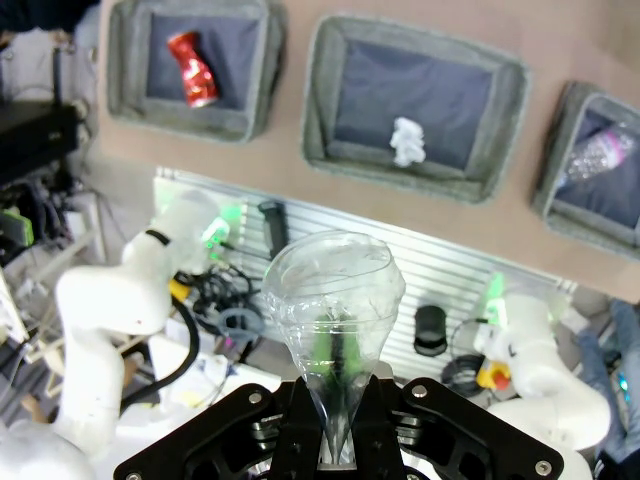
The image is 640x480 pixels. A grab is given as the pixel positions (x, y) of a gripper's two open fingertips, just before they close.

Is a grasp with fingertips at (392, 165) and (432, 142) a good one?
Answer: No

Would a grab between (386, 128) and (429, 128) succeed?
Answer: Yes

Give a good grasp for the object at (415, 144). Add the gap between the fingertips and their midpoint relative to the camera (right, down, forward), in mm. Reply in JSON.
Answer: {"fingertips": [[387, 141], [428, 154]], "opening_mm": 65, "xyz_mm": [136, -151, 523]}

